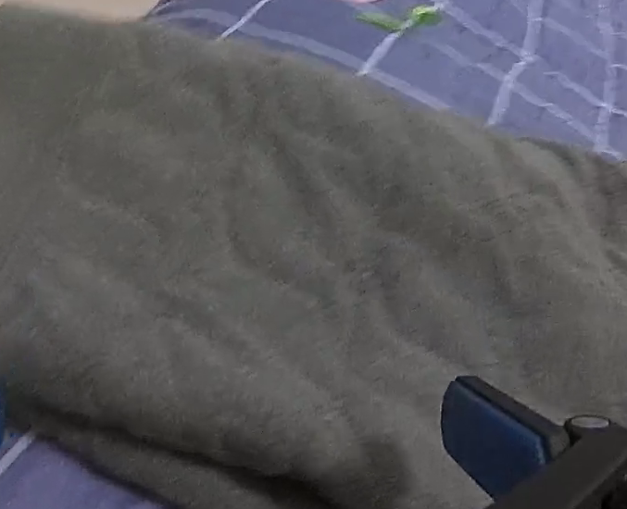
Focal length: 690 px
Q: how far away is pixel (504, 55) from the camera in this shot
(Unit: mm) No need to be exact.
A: 411 millimetres
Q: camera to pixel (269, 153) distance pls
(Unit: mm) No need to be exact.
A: 220 millimetres
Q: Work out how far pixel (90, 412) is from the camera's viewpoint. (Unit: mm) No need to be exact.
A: 158 millimetres
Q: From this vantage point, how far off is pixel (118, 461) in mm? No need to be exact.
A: 164 millimetres
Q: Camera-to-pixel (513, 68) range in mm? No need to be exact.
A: 405 millimetres
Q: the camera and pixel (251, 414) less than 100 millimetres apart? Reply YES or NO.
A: NO
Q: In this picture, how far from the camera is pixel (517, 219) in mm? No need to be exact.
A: 228 millimetres
